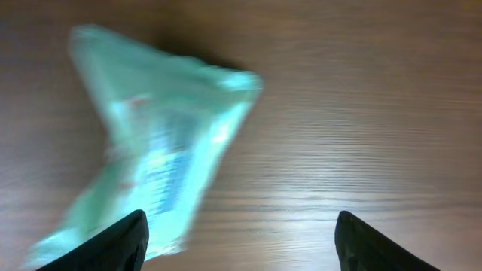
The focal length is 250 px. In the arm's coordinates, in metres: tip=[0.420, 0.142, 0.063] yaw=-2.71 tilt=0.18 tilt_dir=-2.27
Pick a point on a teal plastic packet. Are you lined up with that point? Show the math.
Teal plastic packet: pixel (175, 102)
Spot straight below the gripper: (222, 153)
Offset right in the picture ≈ -0.025 m
Offset up in the picture ≈ 0.038 m
Picture right, in the arm's axes = (cos(yaw), sin(yaw)) = (cos(-2.71), sin(-2.71)) = (-0.908, -0.418)
Picture up, in the arm's axes = (-sin(yaw), cos(yaw)) = (0.418, -0.908)
Move = offset right × picture right + offset up × picture up = -0.025 × (-0.908, -0.418) + 0.038 × (0.418, -0.908) = (0.039, -0.024) m
Goal = tip + move = (0.420, 0.142) + (0.039, -0.024) = (0.459, 0.118) m
Length of the move = √(0.039² + (-0.024)²) = 0.046 m
Lined up (within 0.02 m)? 0.046 ≥ 0.02, so no
